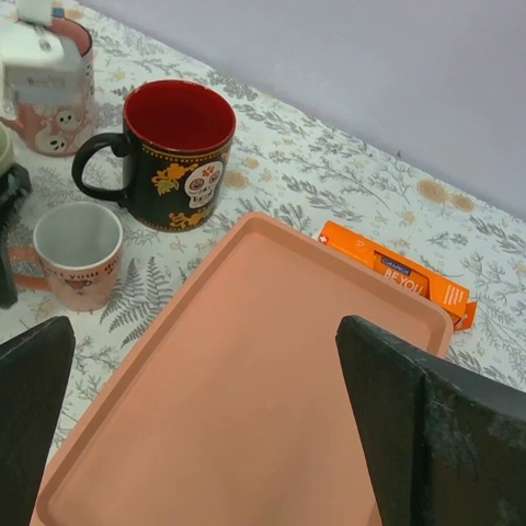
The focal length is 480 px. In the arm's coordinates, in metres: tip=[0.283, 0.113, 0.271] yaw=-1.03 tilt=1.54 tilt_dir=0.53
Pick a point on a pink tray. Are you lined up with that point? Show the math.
Pink tray: at (214, 441)
Where the gripper would land if it went straight down: (156, 500)
Gap right in the image ≈ 0.042 m
Gap up in the image ≈ 0.043 m
Image right, in the arm's axes = (cos(yaw), sin(yaw)) = (cos(-1.03), sin(-1.03)) = (0.515, -0.857)
Image up, in the arm's axes = (-sin(yaw), cos(yaw)) = (0.857, 0.515)
Move = gap right × image right + gap up × image up = 0.042 × (0.515, -0.857) + 0.043 × (0.857, 0.515) = (0.058, -0.014) m
Target = tip + move = (0.283, 0.113) + (0.058, -0.014) = (0.341, 0.099) m
Length of the move = √(0.058² + (-0.014)²) = 0.060 m
Lined up (within 0.02 m)? 0.060 ≥ 0.02, so no
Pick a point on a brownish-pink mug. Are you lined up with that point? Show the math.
Brownish-pink mug: at (56, 128)
Where the gripper would land if it went straight down: (156, 500)
Gap right in the image ≈ -0.130 m
Gap up in the image ≈ 0.345 m
Image right, in the arm's axes = (cos(yaw), sin(yaw)) = (cos(-1.03), sin(-1.03)) = (0.515, -0.857)
Image up, in the arm's axes = (-sin(yaw), cos(yaw)) = (0.857, 0.515)
Move = gap right × image right + gap up × image up = -0.130 × (0.515, -0.857) + 0.345 × (0.857, 0.515) = (0.229, 0.289) m
Target = tip + move = (0.283, 0.113) + (0.229, 0.289) = (0.512, 0.402) m
Length of the move = √(0.229² + 0.289²) = 0.369 m
Lined up (within 0.02 m)? 0.369 ≥ 0.02, so no
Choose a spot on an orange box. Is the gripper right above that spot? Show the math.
Orange box: at (375, 256)
Where the gripper would land if it went straight down: (156, 500)
Gap right in the image ≈ 0.205 m
Gap up in the image ≈ 0.225 m
Image right, in the arm's axes = (cos(yaw), sin(yaw)) = (cos(-1.03), sin(-1.03)) = (0.515, -0.857)
Image up, in the arm's axes = (-sin(yaw), cos(yaw)) = (0.857, 0.515)
Move = gap right × image right + gap up × image up = 0.205 × (0.515, -0.857) + 0.225 × (0.857, 0.515) = (0.298, -0.060) m
Target = tip + move = (0.283, 0.113) + (0.298, -0.060) = (0.581, 0.053) m
Length of the move = √(0.298² + (-0.060)²) = 0.304 m
Lined up (within 0.02 m)? 0.304 ≥ 0.02, so no
